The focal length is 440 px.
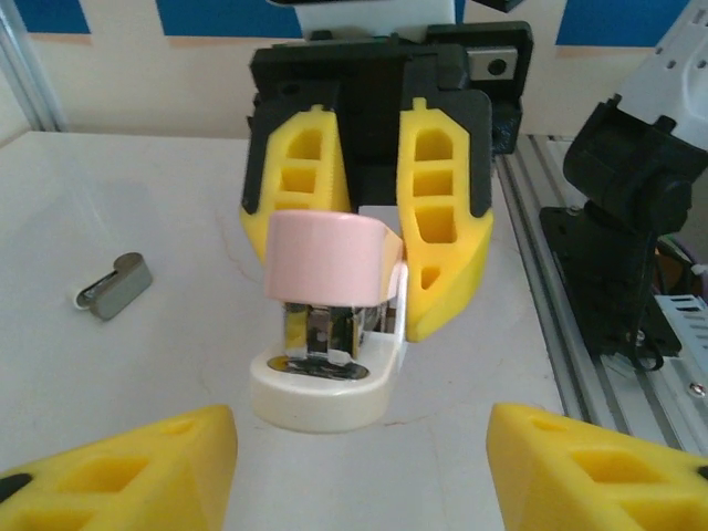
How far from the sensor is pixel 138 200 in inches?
20.38

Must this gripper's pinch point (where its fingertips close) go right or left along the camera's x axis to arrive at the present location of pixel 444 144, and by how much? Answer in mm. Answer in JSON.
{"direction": "right", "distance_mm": 24}

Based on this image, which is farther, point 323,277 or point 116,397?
point 116,397

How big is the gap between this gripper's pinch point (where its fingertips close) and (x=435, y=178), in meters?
0.068

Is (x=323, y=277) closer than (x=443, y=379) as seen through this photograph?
Yes

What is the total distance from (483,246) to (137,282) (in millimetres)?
357

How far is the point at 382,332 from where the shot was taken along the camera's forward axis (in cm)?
10.3

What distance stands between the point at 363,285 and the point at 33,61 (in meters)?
0.828

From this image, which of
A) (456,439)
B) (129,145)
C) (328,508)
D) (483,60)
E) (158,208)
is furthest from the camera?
(129,145)

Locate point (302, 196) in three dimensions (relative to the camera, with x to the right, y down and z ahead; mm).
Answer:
(-15, -20, 126)

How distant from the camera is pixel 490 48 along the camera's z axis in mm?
142

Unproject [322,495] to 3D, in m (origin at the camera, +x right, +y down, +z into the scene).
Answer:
(-0.019, 0.139, 0.261)

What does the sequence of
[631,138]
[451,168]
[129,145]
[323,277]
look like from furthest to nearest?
[129,145]
[631,138]
[451,168]
[323,277]

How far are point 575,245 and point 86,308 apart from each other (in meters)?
0.440

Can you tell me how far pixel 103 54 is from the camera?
65.0 cm

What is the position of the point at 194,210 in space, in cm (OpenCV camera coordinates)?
(-18.5, -6.2, 50.0)

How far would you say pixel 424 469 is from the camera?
0.272m

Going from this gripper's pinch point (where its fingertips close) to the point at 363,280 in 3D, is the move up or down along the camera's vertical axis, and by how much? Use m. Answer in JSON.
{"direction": "up", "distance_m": 0.032}

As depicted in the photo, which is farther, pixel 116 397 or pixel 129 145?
pixel 129 145

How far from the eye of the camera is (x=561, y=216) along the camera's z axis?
0.471 m

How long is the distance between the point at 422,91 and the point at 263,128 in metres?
0.050

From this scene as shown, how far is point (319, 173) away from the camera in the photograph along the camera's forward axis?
127 millimetres

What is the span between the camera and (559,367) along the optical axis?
1.089ft

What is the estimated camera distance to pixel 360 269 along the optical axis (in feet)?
0.246

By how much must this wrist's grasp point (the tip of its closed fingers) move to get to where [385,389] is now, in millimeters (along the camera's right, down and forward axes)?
(4, -11, -11)

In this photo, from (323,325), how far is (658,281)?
439 mm

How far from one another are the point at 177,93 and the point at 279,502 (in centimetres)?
62.9
